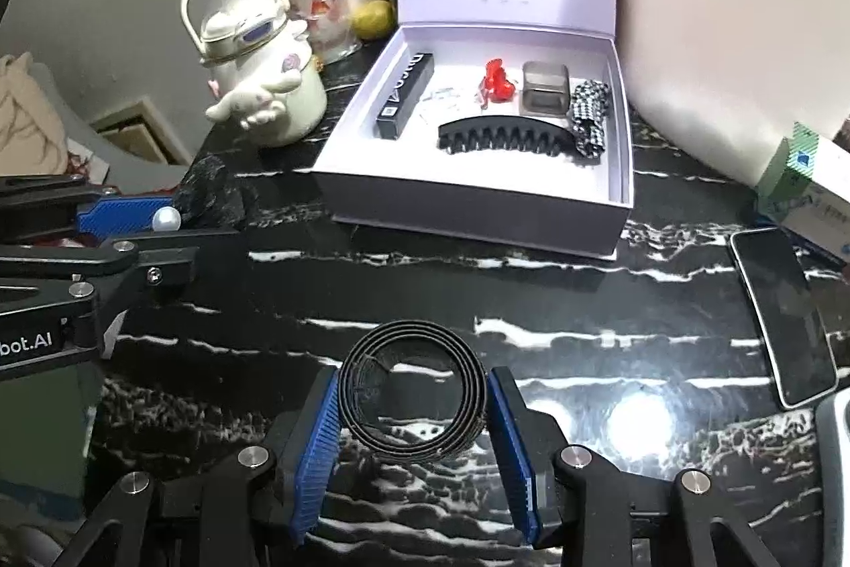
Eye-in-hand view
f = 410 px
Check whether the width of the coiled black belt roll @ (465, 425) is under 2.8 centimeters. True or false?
False

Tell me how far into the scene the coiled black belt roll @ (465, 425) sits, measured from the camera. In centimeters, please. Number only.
10

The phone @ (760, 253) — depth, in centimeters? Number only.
24

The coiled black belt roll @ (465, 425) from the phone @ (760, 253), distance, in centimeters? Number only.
30

